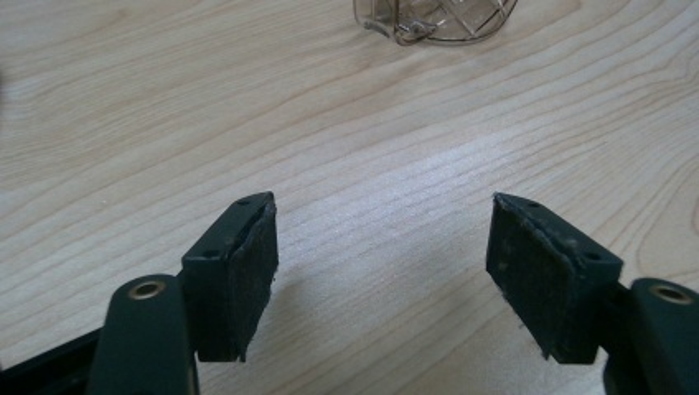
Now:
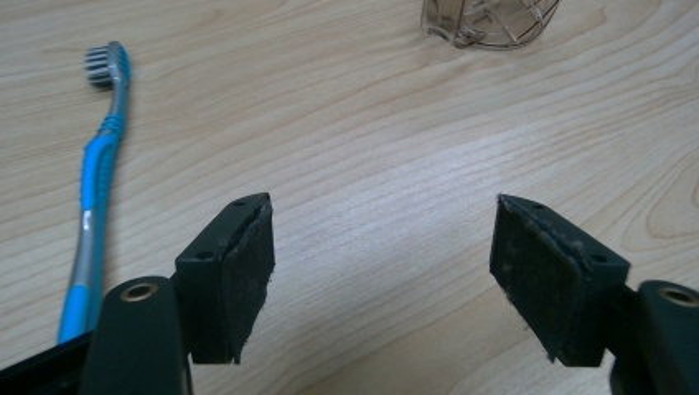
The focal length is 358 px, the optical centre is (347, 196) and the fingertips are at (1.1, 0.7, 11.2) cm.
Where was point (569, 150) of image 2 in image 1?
[540, 167]
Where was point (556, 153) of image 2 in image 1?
[523, 172]
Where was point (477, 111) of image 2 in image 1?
[426, 121]
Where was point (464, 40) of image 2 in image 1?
[410, 35]
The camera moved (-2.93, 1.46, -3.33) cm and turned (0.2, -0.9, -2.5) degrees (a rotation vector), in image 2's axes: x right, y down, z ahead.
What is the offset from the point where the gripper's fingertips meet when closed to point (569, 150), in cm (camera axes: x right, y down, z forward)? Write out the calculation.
Match in image 1: (540, 167)
Lens distortion: small
Corrected for the turn = (540, 167) rotated by (-0.2, 0.9, 2.5) degrees = (548, 177)
Parallax in y = 177 - 150 = 27 px
Pixels from centre = 177 - 196 = -19 px
Depth = (focal length * move down - pixels from centre * move ahead) / parallax = (358 * 1.46 - (-19) * (-3.33)) / 27 = (522.68 - 63.27) / 27 = 459.41 / 27 = 17.0 cm
Right of the camera = (x - centre x) * depth / focal length = (569 - 347) * 17.0 / 358 = 10.5 cm
Down from the camera = (y - centre y) * depth / focal length = (150 - 196) * 17.0 / 358 = -2.2 cm
Offset = (right, down, depth) - fingertips = (10.5, -2.2, 17.0) - (1.1, 0.7, 11.2) = (9.4, -2.9, 5.8) cm
If I closed now, would that point be between the fingertips? no
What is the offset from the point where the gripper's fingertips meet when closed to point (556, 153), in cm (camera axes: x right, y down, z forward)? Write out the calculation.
Match in image 1: (523, 172)
Lens distortion: small
Corrected for the turn = (523, 172) rotated by (-0.2, 0.9, 2.5) degrees = (531, 181)
Parallax in y = 181 - 153 = 28 px
Pixels from centre = 181 - 196 = -15 px
Depth = (focal length * move down - pixels from centre * move ahead) / parallax = (358 * 1.46 - (-15) * (-3.33)) / 28 = (522.68 - 49.95) / 28 = 472.73 / 28 = 16.9 cm
Right of the camera = (x - centre x) * depth / focal length = (556 - 347) * 16.9 / 358 = 9.9 cm
Down from the camera = (y - centre y) * depth / focal length = (153 - 196) * 16.9 / 358 = -2.0 cm
Offset = (right, down, depth) - fingertips = (9.9, -2.0, 16.9) - (1.1, 0.7, 11.2) = (8.8, -2.7, 5.7) cm
If I closed now, would that point be between the fingertips? no
